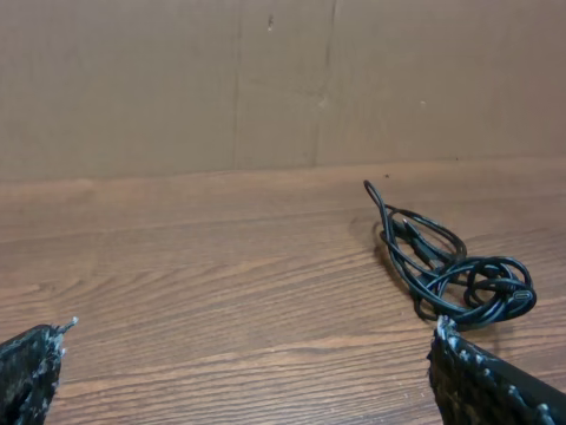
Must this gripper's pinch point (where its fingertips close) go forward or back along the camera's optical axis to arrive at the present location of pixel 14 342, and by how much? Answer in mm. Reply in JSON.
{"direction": "back", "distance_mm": 20}

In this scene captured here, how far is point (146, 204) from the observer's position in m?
0.508

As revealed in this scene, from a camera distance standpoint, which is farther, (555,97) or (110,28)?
(555,97)

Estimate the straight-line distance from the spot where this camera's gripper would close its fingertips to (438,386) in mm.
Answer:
47

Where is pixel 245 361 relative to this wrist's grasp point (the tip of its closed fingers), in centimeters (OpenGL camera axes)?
(-2.1, -8.4, -20.6)

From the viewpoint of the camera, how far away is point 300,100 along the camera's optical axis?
62.5 cm

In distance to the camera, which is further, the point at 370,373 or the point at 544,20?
the point at 544,20

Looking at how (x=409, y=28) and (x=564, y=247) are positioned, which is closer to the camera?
(x=564, y=247)

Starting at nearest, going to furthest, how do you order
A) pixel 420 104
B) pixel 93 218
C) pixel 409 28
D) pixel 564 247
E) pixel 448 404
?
pixel 448 404, pixel 93 218, pixel 564 247, pixel 409 28, pixel 420 104

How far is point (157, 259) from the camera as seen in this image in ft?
1.327

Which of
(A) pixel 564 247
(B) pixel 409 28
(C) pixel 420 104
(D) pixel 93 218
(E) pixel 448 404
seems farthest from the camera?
(C) pixel 420 104

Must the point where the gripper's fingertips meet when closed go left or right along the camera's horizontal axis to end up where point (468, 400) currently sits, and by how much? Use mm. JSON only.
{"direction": "right", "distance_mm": 48}

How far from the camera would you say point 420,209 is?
571 mm

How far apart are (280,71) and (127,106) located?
236 mm

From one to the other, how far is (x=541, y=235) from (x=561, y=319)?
0.179 m

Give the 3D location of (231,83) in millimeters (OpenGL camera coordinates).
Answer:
(-79, 196, -577)

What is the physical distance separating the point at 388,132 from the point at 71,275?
56.5 centimetres

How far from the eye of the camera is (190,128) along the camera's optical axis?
0.586m

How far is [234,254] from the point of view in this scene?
42.7 centimetres

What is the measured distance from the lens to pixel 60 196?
506 millimetres

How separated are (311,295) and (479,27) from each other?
1.880ft

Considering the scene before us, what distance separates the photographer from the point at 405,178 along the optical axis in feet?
2.186

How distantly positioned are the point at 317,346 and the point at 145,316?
5.99 inches

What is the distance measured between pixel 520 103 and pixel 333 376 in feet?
2.345

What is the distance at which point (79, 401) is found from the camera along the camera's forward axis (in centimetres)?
25.4

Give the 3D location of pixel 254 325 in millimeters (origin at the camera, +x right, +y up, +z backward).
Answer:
(-26, -99, -336)

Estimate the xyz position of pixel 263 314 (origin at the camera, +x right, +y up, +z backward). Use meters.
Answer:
(-0.019, -0.093, -0.350)
